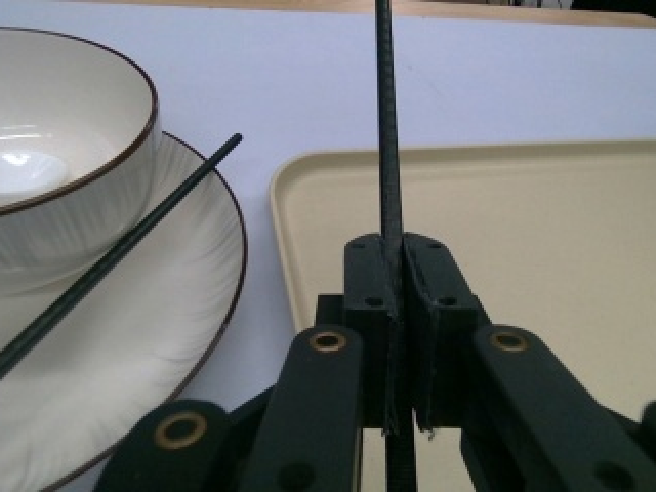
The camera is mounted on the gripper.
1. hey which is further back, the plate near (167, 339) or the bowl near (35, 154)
The bowl is the more distant one.
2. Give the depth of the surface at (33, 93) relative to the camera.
Approximately 0.192 m.
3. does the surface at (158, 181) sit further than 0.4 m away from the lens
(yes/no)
no
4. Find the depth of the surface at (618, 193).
The depth is 0.277 m.
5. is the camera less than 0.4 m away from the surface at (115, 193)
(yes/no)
yes
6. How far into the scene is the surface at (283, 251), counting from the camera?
Around 0.201 m.
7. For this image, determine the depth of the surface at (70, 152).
The camera is 0.201 m from the surface at (70, 152).
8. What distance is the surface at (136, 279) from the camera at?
Roughly 0.191 m from the viewpoint.
